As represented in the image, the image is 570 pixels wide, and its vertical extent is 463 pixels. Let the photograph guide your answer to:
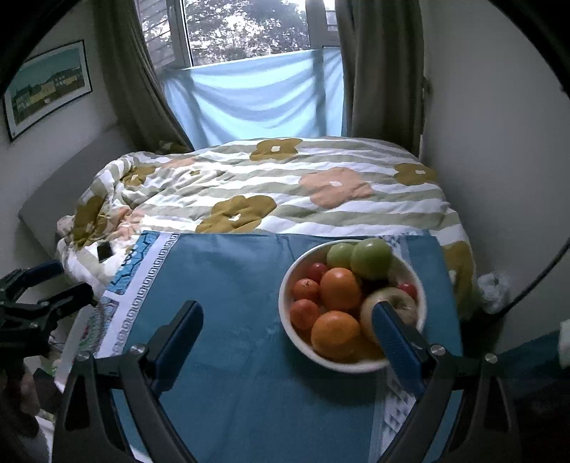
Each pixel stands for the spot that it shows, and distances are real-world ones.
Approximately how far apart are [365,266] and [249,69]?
152.8 cm

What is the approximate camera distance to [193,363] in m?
0.250

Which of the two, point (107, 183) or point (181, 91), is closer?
point (107, 183)

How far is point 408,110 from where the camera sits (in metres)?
1.031

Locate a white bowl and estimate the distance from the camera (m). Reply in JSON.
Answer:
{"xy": [285, 302], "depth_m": 0.276}

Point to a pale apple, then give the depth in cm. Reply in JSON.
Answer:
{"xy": [400, 302], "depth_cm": 21.8}

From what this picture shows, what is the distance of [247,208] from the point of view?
788 mm

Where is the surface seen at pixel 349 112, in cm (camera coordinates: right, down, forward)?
(41.6, -85.7, 119.5)

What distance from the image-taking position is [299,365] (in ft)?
0.793

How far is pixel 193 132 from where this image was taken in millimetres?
1465

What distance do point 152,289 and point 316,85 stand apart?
148.9 centimetres

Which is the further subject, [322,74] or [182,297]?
[322,74]

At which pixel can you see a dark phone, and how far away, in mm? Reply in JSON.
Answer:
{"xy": [104, 251], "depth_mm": 731}

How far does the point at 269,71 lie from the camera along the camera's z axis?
44.39 inches

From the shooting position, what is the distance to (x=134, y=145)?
4.379 ft

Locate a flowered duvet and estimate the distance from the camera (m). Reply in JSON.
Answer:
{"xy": [285, 184], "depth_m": 0.854}

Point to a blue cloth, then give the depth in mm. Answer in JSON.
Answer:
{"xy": [232, 302], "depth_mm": 317}

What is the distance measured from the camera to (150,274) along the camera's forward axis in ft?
1.224

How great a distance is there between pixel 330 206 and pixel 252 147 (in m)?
0.682

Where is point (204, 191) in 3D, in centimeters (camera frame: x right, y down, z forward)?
(-36.9, -23.5, 92.9)

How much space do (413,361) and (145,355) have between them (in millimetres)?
106

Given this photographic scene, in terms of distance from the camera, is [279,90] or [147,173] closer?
[147,173]
